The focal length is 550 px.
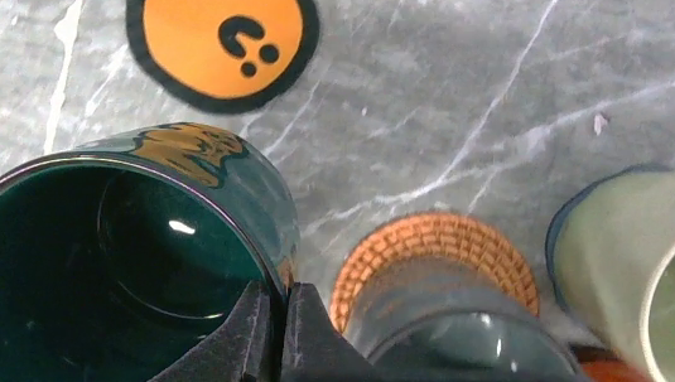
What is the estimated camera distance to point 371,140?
27.4 cm

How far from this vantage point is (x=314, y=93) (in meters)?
0.27

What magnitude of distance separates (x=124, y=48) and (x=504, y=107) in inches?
7.37

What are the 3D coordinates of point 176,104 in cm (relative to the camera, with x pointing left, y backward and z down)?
(8.0, -26.9, -4.3)

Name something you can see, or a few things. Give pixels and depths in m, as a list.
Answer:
- orange-faced coaster [222,20]: 0.262 m
- dark green cup [78,276]: 0.181 m

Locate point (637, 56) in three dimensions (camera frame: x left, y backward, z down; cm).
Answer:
(-14.3, -27.3, -6.4)

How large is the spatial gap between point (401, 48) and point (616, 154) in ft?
0.39

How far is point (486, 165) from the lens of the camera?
27.8cm

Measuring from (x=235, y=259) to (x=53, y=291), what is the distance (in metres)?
0.06

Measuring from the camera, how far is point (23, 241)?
155 mm

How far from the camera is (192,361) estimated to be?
3.41 inches

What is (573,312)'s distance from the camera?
0.27 metres

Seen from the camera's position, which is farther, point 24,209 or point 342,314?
point 342,314

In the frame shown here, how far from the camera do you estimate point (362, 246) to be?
0.28 meters

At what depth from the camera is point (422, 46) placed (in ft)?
0.88

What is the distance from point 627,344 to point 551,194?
93 mm

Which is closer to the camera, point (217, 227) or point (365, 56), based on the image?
point (217, 227)

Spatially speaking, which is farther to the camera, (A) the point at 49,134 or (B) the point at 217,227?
(A) the point at 49,134
